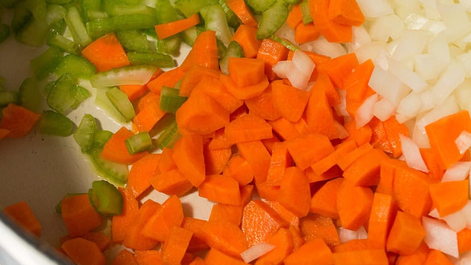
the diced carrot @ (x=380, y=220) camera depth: 30 centimeters
